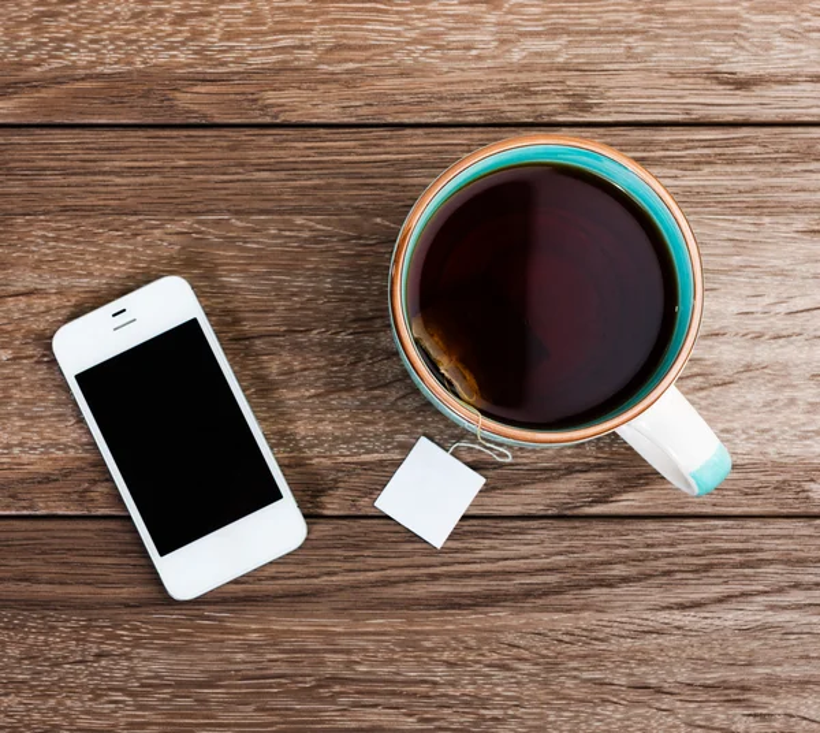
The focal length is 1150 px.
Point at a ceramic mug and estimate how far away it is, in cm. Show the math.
Position in the image: (658, 394)
Opposite edges: (463, 159), (712, 487)
Span in pixels = √((712 - 463)² + (487 - 159)²) = 412 px
Actual span ≈ 13.9 cm
Depth = focal length · actual span / span in pixels = 1150 · 13.9 / 412 = 38.8 cm
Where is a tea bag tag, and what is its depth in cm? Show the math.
Position in the image: (429, 492)
Opposite edges: (406, 527), (453, 456)
Span in pixels = √((453 - 406)² + (527 - 456)²) = 85 px
Actual span ≈ 3.3 cm
Depth = focal length · actual span / span in pixels = 1150 · 3.3 / 85 = 44.6 cm
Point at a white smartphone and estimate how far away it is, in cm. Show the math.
Position in the image: (179, 438)
Opposite edges: (114, 301), (242, 572)
Span in pixels = √((242 - 114)² + (572 - 301)²) = 300 px
Actual span ≈ 11.7 cm
Depth = focal length · actual span / span in pixels = 1150 · 11.7 / 300 = 44.9 cm
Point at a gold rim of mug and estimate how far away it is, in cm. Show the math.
Position in the image: (472, 413)
Opposite edges: (392, 312), (701, 279)
Span in pixels = √((701 - 392)² + (312 - 279)²) = 311 px
Actual span ≈ 10.3 cm
Depth = focal length · actual span / span in pixels = 1150 · 10.3 / 311 = 38.1 cm
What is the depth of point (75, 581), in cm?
45.1
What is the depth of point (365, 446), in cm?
45.0
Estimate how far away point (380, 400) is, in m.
0.450
